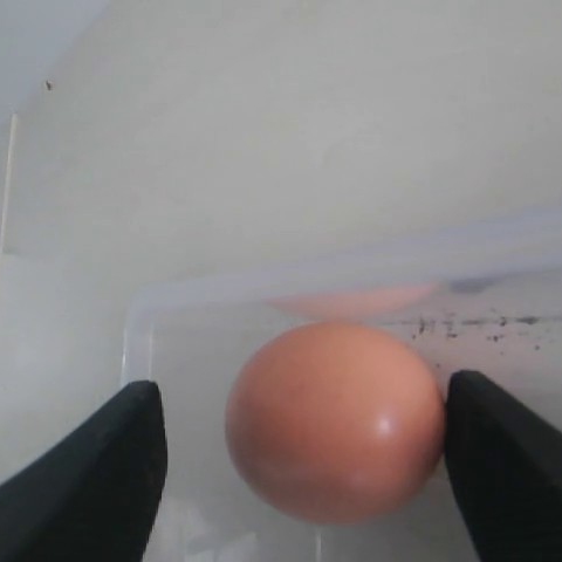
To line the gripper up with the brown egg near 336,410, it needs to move 0.6 centimetres right.
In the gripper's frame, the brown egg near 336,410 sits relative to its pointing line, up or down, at 1.1 centimetres up.
